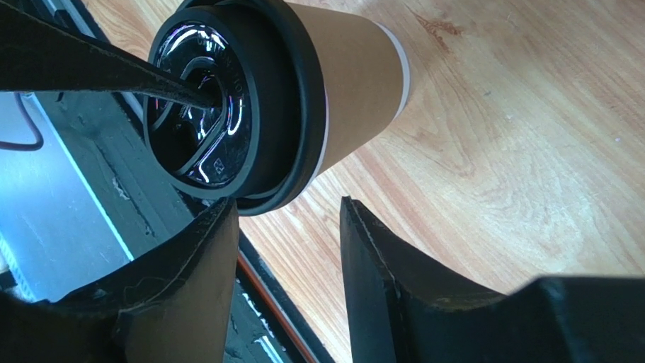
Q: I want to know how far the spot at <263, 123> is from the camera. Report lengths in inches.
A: Approx. 5.7 inches
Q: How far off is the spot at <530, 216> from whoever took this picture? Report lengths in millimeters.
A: Approx. 215 millimeters
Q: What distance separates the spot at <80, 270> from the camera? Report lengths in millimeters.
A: Approx. 533 millimeters
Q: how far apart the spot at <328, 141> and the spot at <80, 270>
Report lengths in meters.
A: Approx. 0.489 meters
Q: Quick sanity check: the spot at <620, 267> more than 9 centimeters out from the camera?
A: Yes
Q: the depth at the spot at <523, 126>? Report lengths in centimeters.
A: Approx. 20.5 centimeters
